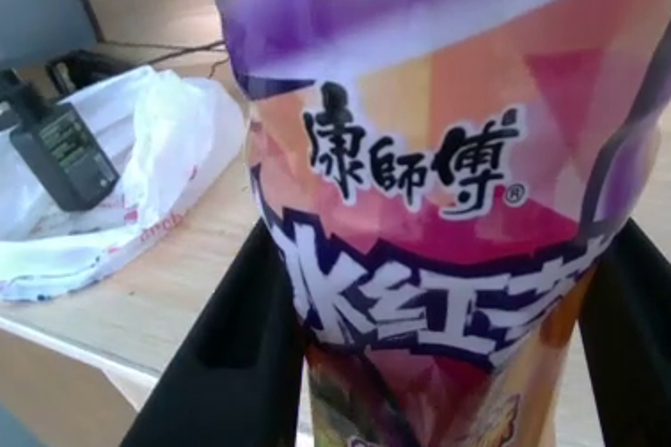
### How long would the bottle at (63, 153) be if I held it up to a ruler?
Around 13.3 cm long.

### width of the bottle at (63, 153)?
6.6 cm or so.

